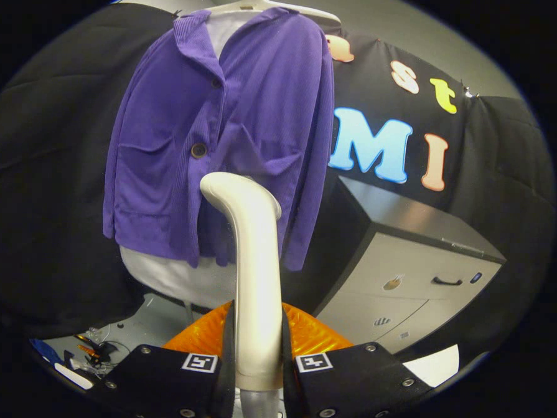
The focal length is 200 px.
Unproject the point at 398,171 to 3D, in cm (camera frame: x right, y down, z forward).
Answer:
(50.9, -18.2, 74.1)

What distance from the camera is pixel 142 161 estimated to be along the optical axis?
270 mm

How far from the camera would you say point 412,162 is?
0.727 meters

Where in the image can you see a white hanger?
(276,5)

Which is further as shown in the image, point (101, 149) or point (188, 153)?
point (101, 149)

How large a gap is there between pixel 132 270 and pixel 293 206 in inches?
13.55

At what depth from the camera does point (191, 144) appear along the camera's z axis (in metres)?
0.247

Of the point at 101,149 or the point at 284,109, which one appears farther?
the point at 101,149

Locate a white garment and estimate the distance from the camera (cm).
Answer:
(177,276), 30.6 cm

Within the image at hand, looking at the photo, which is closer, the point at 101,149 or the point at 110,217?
the point at 110,217

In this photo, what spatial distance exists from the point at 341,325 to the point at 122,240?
510mm

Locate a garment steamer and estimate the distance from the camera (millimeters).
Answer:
(254, 264), 123 millimeters

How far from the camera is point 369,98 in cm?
69.0

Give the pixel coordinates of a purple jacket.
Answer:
[219, 140]

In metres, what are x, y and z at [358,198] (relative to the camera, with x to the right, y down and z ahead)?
(0.148, -0.023, 0.356)

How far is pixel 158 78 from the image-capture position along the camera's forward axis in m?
0.230

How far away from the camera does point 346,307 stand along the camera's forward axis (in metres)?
0.350

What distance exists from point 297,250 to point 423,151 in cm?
82.0

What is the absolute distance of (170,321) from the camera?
93.0 cm

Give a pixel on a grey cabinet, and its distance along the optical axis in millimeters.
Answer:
(412, 276), 299 millimeters

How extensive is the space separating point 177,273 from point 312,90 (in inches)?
15.78

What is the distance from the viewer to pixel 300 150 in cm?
27.4
